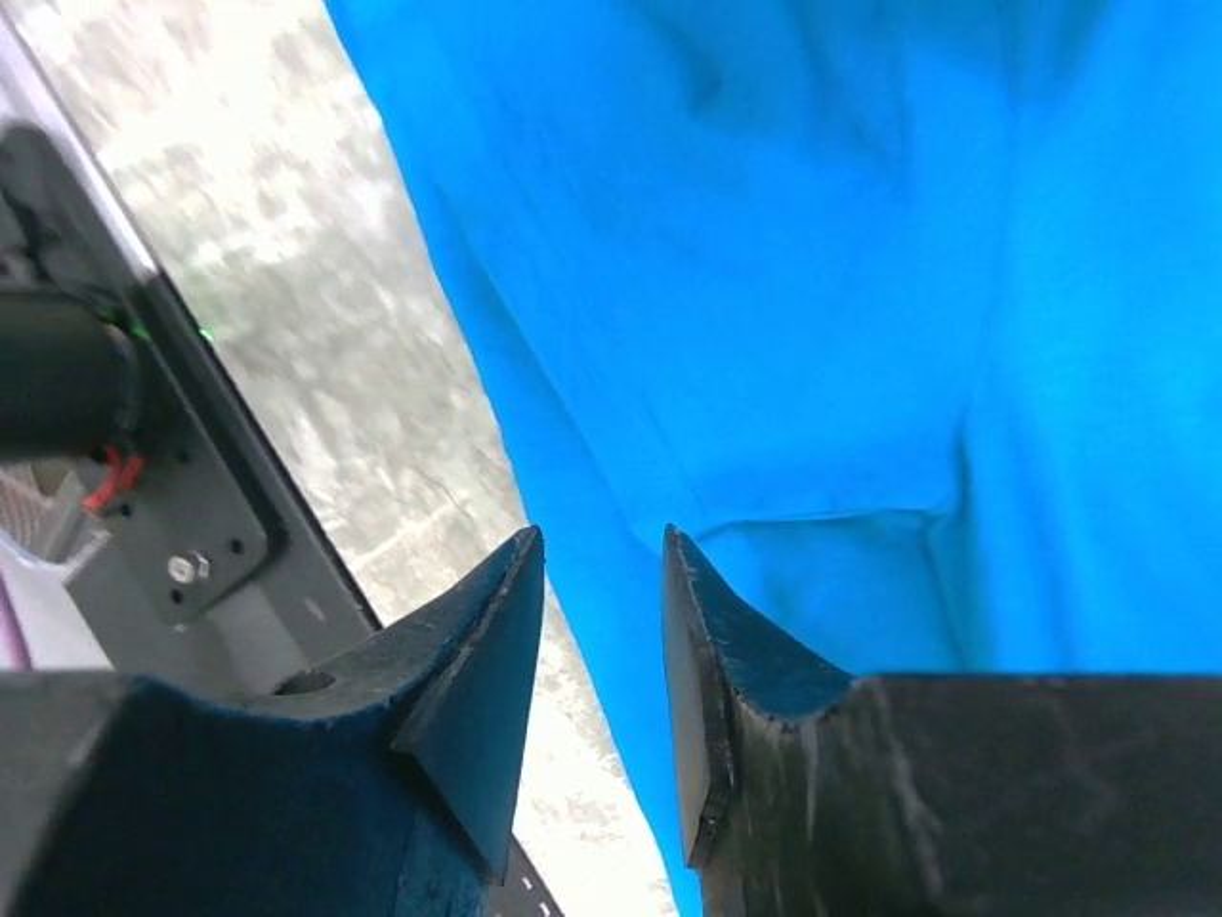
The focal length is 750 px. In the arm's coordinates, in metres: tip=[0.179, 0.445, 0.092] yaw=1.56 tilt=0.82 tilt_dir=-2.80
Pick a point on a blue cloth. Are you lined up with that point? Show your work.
Blue cloth: at (837, 287)
Spot straight below the gripper: (695, 491)
Gap right in the picture ≈ 0.038 m
Gap up in the picture ≈ 0.055 m
Picture right, in the arm's axes = (cos(yaw), sin(yaw)) = (cos(1.56), sin(1.56)) = (0.011, 1.000)
Picture up, in the arm's axes = (-sin(yaw), cos(yaw)) = (-1.000, 0.011)
Move = gap right × picture right + gap up × picture up = 0.038 × (0.011, 1.000) + 0.055 × (-1.000, 0.011) = (-0.055, 0.039) m
Goal = tip + move = (0.179, 0.445) + (-0.055, 0.039) = (0.124, 0.484) m
Length of the move = √((-0.055)² + 0.039²) = 0.067 m
Lined up (within 0.02 m)? 0.067 ≥ 0.02, so no
